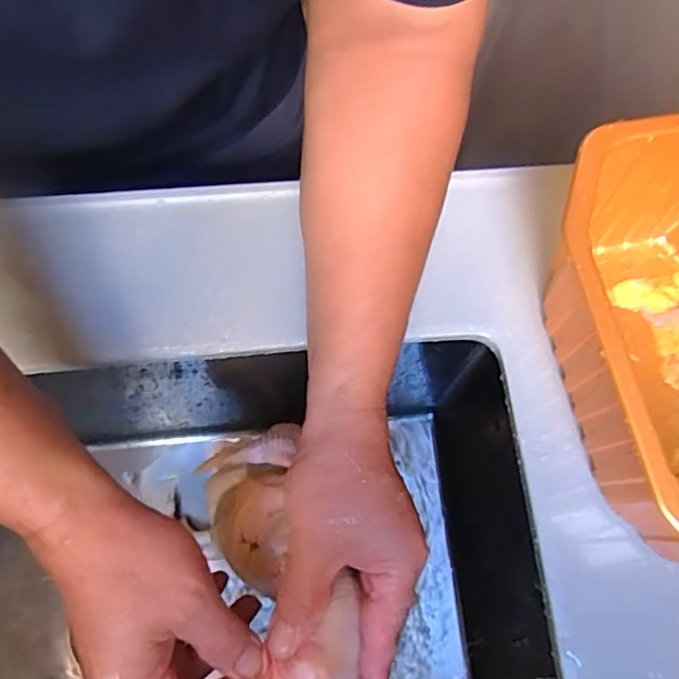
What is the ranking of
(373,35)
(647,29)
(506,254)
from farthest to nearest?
(647,29) > (506,254) > (373,35)

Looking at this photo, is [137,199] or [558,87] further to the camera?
[558,87]

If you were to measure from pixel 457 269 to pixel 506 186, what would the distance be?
0.233ft

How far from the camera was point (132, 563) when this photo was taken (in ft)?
0.910

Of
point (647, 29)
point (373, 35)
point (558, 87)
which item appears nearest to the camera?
point (373, 35)

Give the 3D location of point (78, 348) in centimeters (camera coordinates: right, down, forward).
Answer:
(-17.0, 0.6, 39.8)

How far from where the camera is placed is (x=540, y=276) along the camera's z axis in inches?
16.35

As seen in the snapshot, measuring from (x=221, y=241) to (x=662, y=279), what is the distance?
0.317 m

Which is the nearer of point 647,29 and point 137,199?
point 137,199

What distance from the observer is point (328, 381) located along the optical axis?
329mm

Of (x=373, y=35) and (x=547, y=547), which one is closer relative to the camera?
(x=373, y=35)

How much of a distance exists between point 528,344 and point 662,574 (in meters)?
0.165

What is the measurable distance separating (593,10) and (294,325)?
488mm

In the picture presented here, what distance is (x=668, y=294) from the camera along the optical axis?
0.414 metres

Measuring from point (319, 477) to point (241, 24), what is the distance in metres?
0.229

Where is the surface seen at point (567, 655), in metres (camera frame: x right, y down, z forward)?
(0.134, 0.185, 0.343)

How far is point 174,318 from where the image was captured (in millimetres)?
404

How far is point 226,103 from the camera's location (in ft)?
1.611

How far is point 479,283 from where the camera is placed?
0.415 meters

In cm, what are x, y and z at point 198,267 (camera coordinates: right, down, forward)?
(-9.7, -5.0, 42.0)

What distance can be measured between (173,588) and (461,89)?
1.000 feet

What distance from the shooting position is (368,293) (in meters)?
0.329

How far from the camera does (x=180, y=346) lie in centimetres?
40.0
